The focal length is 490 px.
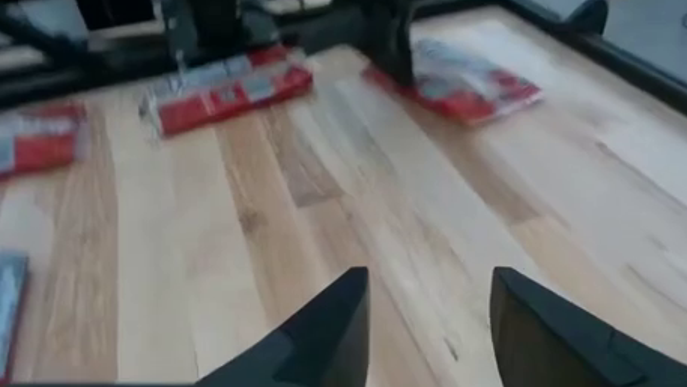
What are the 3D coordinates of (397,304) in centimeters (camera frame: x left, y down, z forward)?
(-3.4, 7.0, 30.3)

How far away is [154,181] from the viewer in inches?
16.72

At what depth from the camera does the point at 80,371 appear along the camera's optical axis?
29.1 cm

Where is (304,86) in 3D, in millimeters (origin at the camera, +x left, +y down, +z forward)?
(39, -110, 515)

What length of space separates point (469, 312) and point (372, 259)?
76 mm

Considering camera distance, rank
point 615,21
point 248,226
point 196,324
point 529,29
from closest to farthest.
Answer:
point 196,324 < point 248,226 < point 529,29 < point 615,21

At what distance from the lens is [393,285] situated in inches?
12.39

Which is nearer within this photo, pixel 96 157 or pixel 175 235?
pixel 175 235

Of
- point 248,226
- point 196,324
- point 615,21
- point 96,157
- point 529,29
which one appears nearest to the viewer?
point 196,324

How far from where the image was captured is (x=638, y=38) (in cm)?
243.0

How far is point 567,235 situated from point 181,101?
382mm

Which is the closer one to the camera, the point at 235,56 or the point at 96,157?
the point at 96,157

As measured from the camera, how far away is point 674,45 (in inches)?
92.11

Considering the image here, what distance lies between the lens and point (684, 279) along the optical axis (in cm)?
29.0

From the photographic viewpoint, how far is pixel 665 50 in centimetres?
230.8

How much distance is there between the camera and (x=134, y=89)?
558 mm

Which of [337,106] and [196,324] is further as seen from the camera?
[337,106]

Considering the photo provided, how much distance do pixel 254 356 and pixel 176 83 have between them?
1.681 feet

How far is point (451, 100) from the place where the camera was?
47.5 cm

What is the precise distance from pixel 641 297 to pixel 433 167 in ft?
0.60

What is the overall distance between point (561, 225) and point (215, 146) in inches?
11.94

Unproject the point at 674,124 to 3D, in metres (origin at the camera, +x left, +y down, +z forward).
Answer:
(-0.299, -0.063, 0.418)

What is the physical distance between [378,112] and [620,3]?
2.98 metres
